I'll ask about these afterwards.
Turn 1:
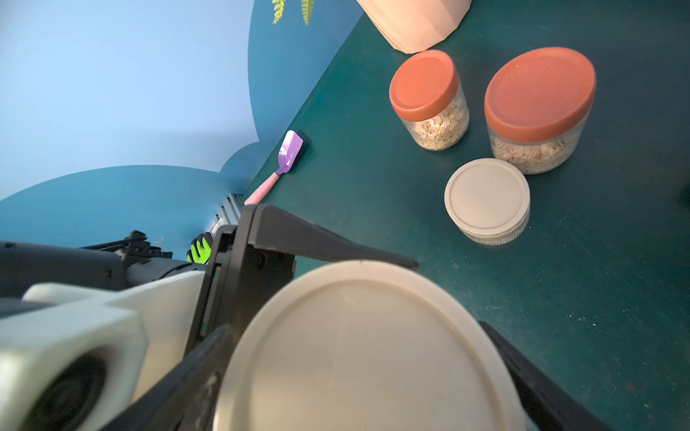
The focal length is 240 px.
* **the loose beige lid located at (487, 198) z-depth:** 10.0 in
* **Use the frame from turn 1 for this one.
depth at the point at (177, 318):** 3.7 in
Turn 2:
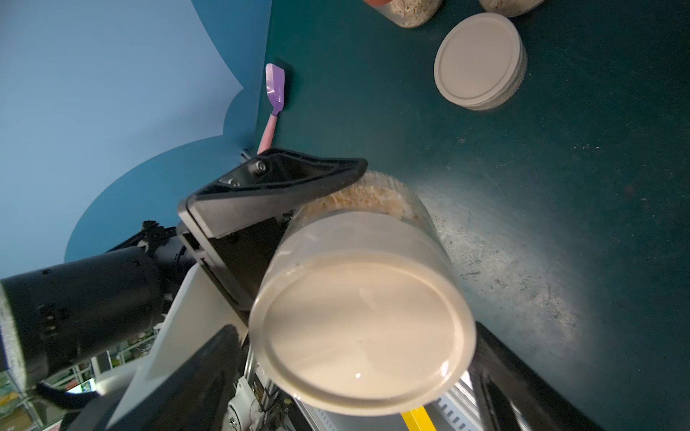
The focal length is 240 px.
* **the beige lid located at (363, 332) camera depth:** 3.4 in
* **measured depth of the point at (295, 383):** 3.7 in
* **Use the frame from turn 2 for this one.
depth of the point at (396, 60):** 14.6 in
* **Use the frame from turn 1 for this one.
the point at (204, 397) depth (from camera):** 3.2 in
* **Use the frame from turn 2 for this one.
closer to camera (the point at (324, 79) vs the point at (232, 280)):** The point at (232, 280)
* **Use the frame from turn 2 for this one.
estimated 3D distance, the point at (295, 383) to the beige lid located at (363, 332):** 1.4 in
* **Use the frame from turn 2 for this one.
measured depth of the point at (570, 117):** 10.2 in
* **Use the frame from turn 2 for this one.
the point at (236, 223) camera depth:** 4.5 in
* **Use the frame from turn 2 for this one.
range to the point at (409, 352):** 3.4 in
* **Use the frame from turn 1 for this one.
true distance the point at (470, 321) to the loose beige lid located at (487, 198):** 8.7 in
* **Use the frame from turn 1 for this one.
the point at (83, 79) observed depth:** 16.9 in
